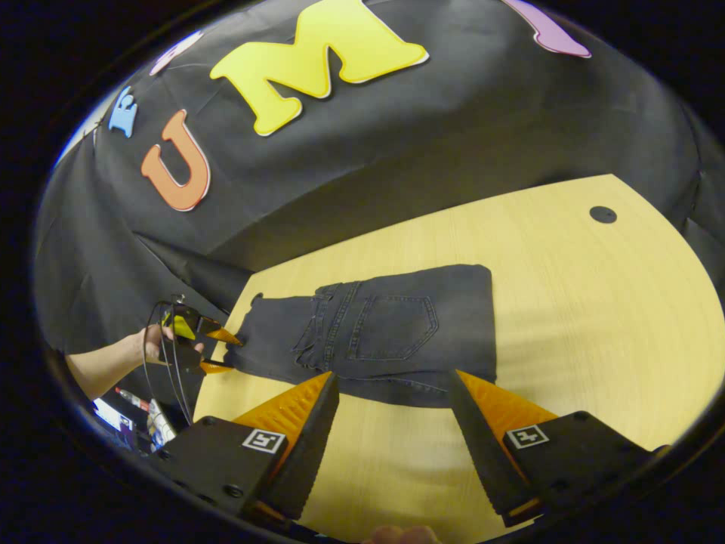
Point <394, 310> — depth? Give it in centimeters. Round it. Close to 30 centimeters.
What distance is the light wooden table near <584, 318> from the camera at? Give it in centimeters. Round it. Looks like 19 centimeters.
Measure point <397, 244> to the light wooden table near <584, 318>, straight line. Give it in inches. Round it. Approximately 15 inches.
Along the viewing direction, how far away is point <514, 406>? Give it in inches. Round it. Its depth is about 3 inches.
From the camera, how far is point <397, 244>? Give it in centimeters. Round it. It's 50 centimeters away.
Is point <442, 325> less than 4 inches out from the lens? no
